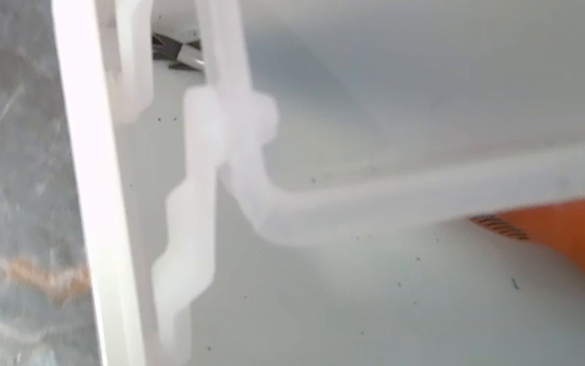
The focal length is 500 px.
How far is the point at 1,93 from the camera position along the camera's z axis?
13.3 cm

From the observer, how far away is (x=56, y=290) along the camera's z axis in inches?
5.40

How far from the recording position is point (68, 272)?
0.139 metres

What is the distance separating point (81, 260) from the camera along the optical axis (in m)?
0.140
